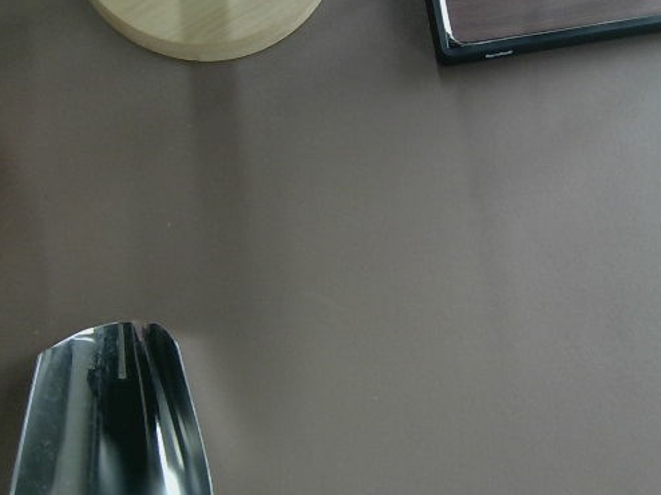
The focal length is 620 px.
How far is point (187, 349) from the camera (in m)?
0.333
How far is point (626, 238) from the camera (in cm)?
35.4
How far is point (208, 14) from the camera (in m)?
0.336
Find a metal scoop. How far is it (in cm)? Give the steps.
Location: (111, 482)
Edges: (19, 447), (202, 447)
Size in the image = 202 - 19 = 183 px
Actual size ≈ 8.6 cm
Depth = focal length · actual size / size in the image = 620 · 8.6 / 183 = 29.1 cm
